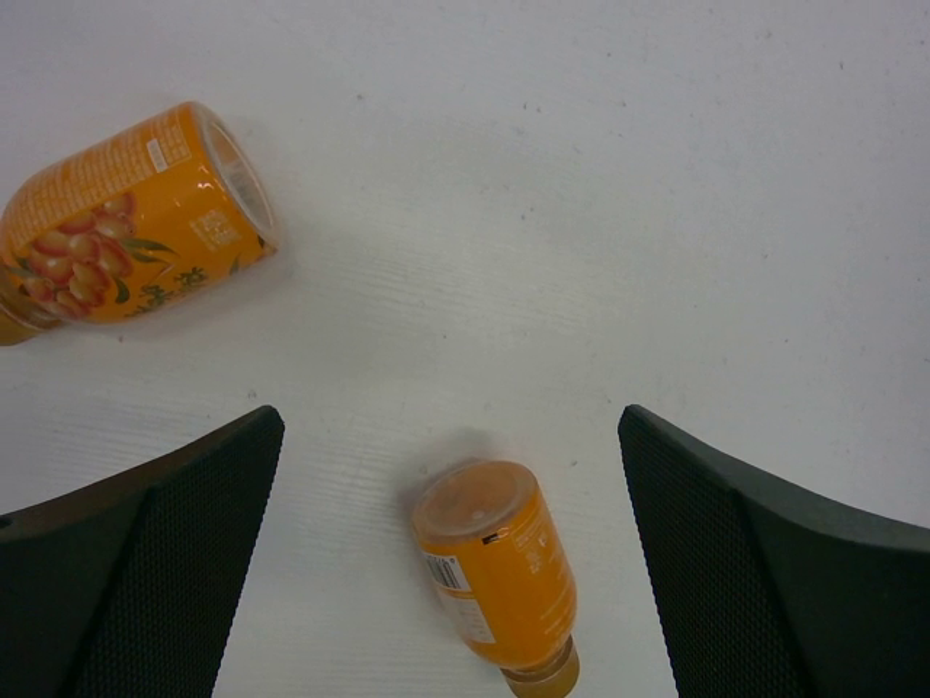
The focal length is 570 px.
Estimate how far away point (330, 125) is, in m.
0.272
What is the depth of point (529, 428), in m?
0.307
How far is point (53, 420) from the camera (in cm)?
24.3
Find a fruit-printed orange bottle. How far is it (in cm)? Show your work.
Pixel: (483, 522)
Edge pixels: (445, 608), (565, 561)
Span in pixels = sqrt((565 - 445)**2 + (608 - 561)**2) = 129 px
Actual span ~ 5.8 cm
Depth = focal length * actual span / span in pixels = 570 * 5.8 / 129 = 25.6 cm
